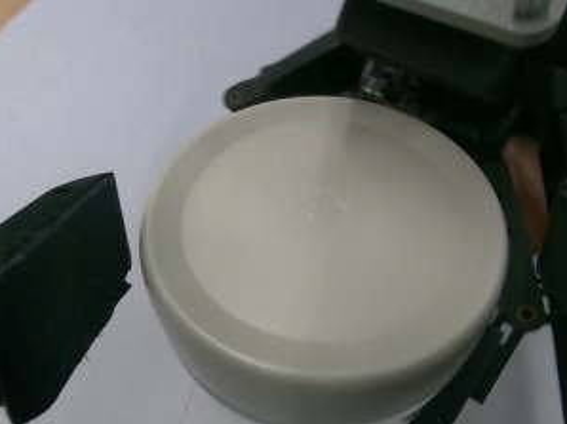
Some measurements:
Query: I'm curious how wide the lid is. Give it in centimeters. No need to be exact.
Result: Around 7 cm.
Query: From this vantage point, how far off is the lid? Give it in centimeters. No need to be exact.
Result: Around 8 cm.
